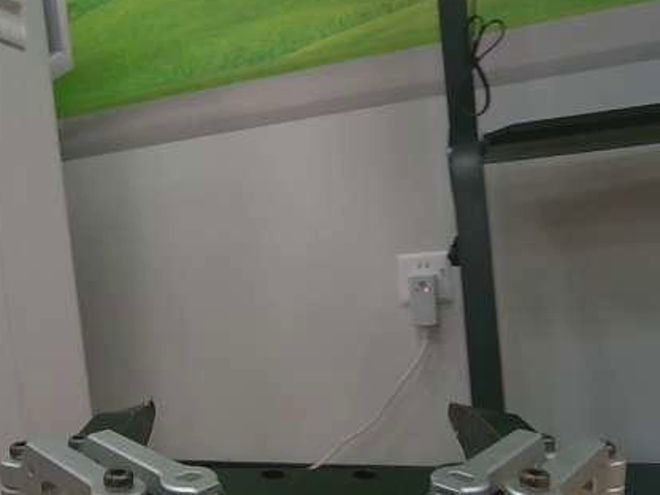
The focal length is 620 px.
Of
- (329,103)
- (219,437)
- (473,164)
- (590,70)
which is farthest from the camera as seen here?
(219,437)

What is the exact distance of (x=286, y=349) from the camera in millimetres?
1139

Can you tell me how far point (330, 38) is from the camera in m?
1.087

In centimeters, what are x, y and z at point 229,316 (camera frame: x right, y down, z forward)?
(-19.2, 13.1, 116.4)

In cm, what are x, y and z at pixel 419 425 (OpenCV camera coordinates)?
(15.4, 31.1, 108.6)

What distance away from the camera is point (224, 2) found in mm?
1132

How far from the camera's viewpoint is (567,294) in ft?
3.331

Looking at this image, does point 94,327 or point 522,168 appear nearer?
point 522,168

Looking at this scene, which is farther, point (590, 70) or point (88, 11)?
point (88, 11)

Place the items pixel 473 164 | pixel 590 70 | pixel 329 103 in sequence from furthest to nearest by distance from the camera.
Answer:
pixel 329 103
pixel 590 70
pixel 473 164

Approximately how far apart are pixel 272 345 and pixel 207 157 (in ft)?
1.214

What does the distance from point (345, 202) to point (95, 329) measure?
1.898 feet

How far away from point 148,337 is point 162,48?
55.9 centimetres

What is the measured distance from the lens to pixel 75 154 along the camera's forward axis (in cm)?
122.5

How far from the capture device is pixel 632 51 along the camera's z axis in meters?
0.977

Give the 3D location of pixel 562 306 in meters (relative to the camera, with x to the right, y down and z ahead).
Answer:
(0.365, 0.096, 1.017)

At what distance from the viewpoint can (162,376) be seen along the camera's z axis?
1.207 metres

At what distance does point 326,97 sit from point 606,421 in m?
0.700

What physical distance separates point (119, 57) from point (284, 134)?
37.4 cm

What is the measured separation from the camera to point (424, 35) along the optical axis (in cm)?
105.0

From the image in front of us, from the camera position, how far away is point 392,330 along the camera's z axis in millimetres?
1088

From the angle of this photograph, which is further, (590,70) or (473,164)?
(590,70)

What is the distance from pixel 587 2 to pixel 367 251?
50.8 centimetres
